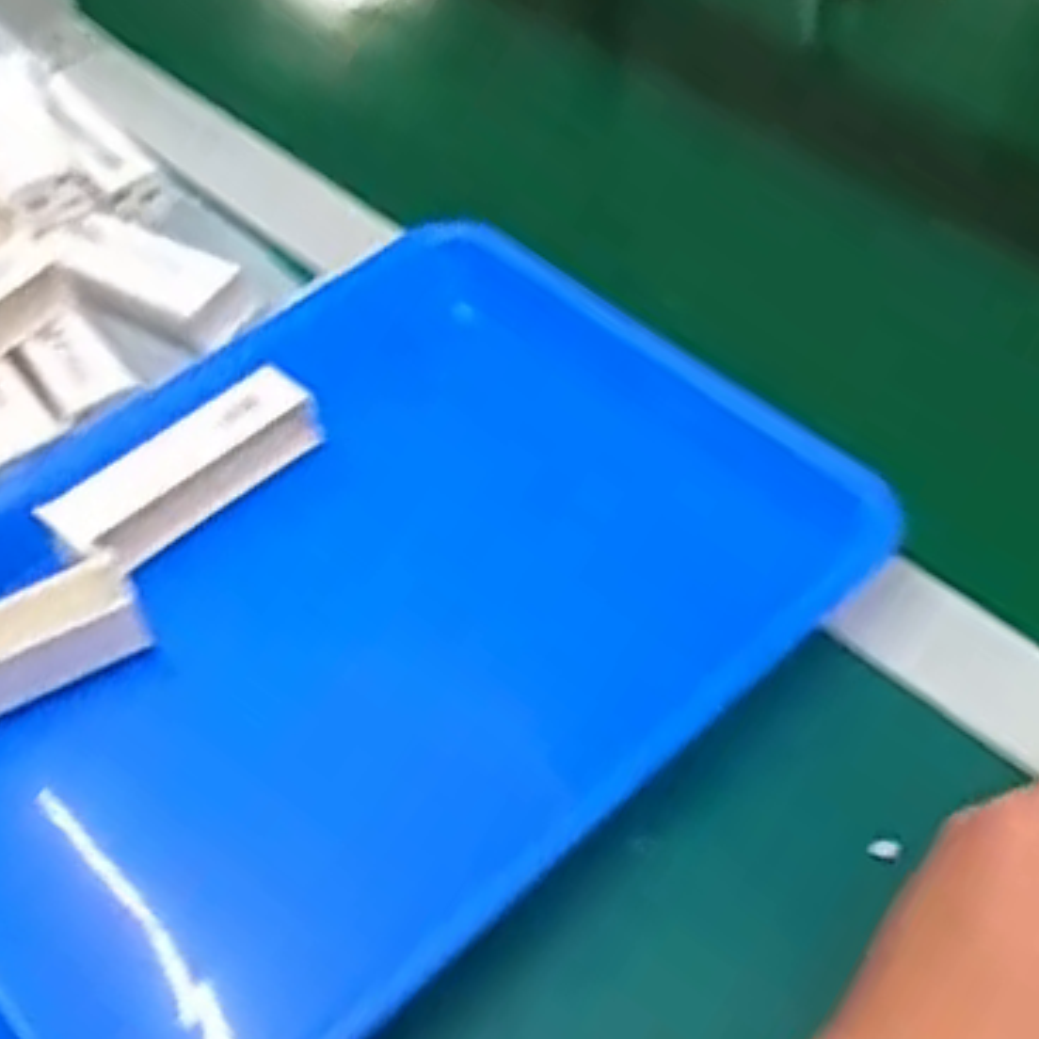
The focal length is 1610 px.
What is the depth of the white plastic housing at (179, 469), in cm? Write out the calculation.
Endpoints: (68, 551), (312, 395)
Actual size ~ 10.9 cm
Size in the image = sqrt((312 - 68)**2 + (551 - 395)**2) = 290 px
Depth = focal length * actual size / size in the image = 1610 * 10.9 / 290 = 60.5 cm
